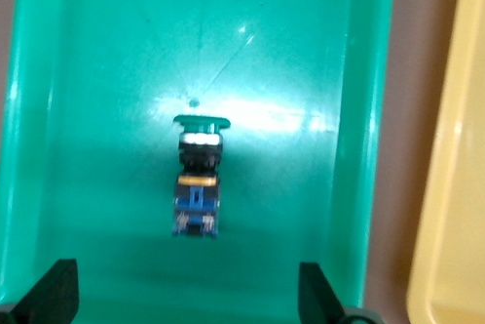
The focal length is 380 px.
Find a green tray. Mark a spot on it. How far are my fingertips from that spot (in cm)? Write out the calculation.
Where the fingertips would meet: pixel (191, 271), depth ≈ 16.4 cm
Green tray: pixel (239, 10), depth ≈ 27.4 cm
Ahead = object depth − fingertip depth = 27.4 − 16.4 = 11.0 cm
Right of the fingertips ≈ 2.7 cm
Down from the fingertips ≈ -15.0 cm
Straight-line distance = √(ahead² + right² + down²) = √(11.0² + 2.7² + (-15.0)²) = 18.8 cm
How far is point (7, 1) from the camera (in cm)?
27.8
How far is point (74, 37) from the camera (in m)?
0.28
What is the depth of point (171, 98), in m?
0.28
